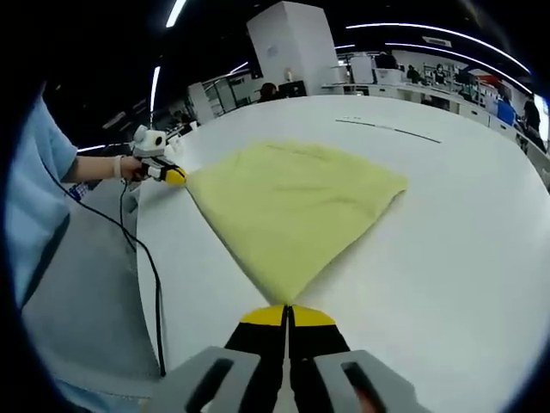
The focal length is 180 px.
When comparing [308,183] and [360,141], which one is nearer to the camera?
[308,183]

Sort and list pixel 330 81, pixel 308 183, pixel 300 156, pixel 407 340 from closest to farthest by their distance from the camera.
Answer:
1. pixel 407 340
2. pixel 308 183
3. pixel 300 156
4. pixel 330 81

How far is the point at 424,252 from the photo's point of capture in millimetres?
125

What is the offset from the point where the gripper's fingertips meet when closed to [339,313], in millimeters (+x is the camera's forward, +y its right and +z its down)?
(-14, 27, 11)

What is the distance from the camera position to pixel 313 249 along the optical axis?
0.152 metres

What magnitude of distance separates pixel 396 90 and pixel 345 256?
90.71 inches

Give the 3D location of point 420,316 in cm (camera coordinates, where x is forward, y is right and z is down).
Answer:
(9.0, 9.8, 6.9)

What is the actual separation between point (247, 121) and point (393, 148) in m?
0.701

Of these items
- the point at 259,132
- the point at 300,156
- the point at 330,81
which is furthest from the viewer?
the point at 330,81

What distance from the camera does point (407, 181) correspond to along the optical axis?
7.70 inches

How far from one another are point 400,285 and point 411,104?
900mm

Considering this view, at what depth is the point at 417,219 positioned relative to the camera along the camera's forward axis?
0.152 m

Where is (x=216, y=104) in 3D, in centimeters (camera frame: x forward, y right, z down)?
(462.6, -220.0, -372.3)

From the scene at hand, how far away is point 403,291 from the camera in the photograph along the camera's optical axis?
10.9 centimetres

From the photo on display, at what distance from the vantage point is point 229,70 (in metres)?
4.065

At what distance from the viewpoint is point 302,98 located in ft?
3.351

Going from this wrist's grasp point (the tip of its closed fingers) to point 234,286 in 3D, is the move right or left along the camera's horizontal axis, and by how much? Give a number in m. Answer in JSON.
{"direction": "left", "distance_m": 0.057}

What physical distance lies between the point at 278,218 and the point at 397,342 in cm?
15.8

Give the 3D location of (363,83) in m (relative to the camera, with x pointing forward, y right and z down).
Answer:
(1.637, 0.981, -1.737)

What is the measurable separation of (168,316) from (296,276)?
13.6cm

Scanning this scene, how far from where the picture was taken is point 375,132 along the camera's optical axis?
337mm

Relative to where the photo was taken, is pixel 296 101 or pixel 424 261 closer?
pixel 424 261

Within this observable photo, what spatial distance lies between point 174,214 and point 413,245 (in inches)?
13.59

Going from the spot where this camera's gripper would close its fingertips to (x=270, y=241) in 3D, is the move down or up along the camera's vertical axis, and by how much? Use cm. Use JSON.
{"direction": "up", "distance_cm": 3.6}

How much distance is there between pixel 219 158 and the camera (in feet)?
1.377

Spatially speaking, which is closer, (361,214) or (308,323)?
(308,323)

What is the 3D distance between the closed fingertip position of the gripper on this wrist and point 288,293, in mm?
9
